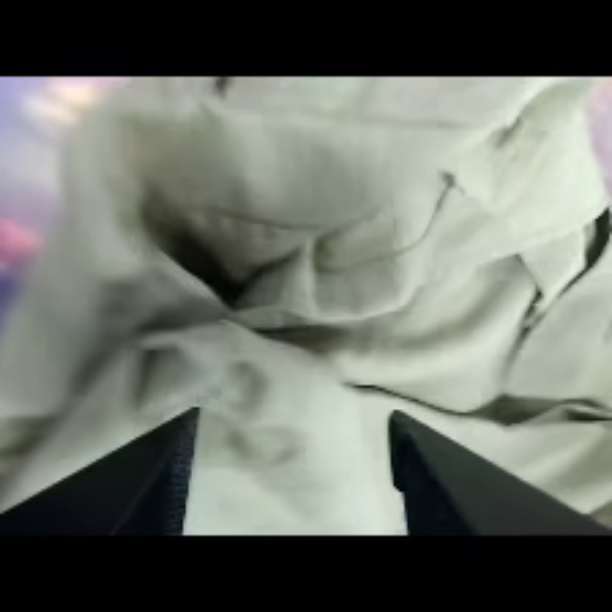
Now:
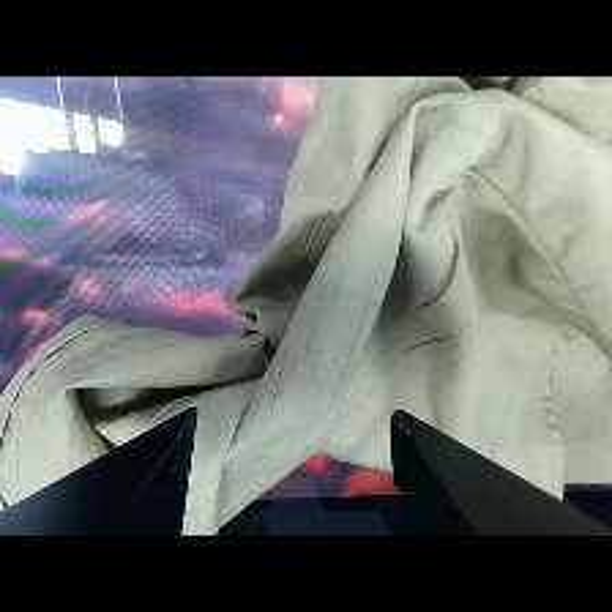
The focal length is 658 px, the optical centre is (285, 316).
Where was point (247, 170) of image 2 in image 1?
out of view
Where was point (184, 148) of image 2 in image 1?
out of view
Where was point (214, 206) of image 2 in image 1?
out of view
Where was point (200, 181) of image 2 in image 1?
out of view
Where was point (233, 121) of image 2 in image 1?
out of view
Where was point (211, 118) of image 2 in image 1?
out of view
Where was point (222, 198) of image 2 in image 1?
out of view
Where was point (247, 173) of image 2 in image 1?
out of view
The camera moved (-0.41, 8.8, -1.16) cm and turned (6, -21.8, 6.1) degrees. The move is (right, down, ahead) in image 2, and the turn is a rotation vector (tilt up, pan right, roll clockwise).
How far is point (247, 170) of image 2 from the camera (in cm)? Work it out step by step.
Match in image 1: out of view, so can't triangulate
Estimated depth ≈ 24.0 cm
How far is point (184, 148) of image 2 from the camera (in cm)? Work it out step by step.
Match in image 1: out of view, so can't triangulate
Estimated depth ≈ 23.1 cm
